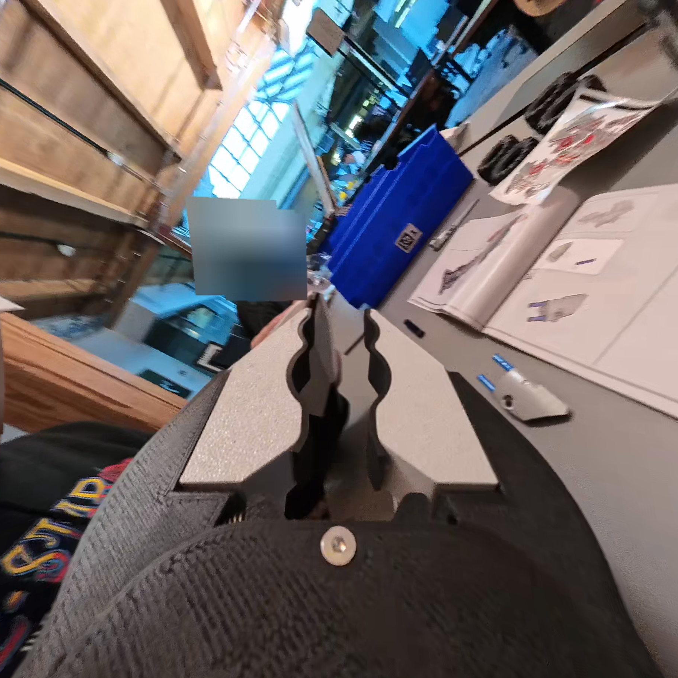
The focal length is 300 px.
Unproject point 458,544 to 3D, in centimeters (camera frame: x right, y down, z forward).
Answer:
(2.0, 3.4, 5.0)

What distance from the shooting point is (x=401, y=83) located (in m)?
4.180

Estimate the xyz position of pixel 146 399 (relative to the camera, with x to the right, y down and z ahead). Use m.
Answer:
(-0.536, 0.168, 0.832)

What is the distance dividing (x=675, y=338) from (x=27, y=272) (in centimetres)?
510.2

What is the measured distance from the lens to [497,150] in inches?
15.75

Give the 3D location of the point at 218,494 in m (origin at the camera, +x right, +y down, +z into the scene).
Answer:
(-0.025, 0.032, 0.061)

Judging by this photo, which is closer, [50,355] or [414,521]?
[414,521]

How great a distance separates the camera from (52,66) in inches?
98.47

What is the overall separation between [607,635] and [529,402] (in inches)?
5.88

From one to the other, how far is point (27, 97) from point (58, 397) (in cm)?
324.8

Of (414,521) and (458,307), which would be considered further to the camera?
(458,307)

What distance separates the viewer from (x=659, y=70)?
249 mm

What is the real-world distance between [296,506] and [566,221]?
0.371m

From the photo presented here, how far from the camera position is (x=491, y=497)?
61 mm

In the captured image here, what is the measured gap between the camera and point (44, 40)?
7.714 feet

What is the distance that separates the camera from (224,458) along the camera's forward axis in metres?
0.068

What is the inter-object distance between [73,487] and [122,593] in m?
0.327

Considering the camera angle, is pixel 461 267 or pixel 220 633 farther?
pixel 461 267

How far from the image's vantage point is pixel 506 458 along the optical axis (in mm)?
68

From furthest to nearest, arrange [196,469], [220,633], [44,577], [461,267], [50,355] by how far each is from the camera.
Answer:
[50,355] > [461,267] > [44,577] > [196,469] > [220,633]

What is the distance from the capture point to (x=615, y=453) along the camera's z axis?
13.5cm

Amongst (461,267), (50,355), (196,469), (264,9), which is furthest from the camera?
(264,9)

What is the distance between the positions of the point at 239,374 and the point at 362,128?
5.257 meters
